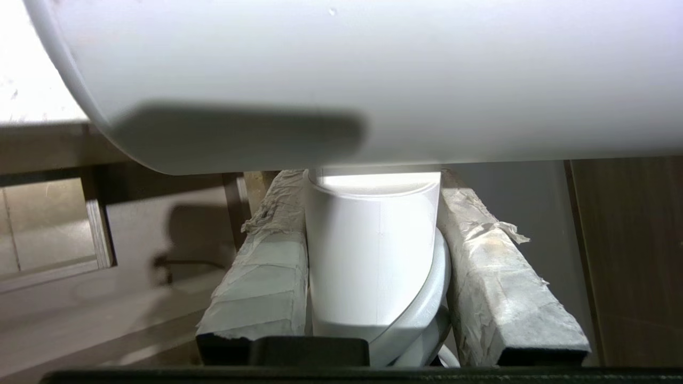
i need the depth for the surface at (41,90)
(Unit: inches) ~9.0 inches
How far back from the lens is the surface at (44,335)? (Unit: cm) ~64.3 centimetres
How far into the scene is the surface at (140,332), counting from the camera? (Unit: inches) ~28.0 inches
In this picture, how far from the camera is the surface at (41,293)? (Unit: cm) ~64.3 centimetres
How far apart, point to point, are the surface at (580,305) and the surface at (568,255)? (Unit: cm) ~17.0 centimetres
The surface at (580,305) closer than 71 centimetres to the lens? no
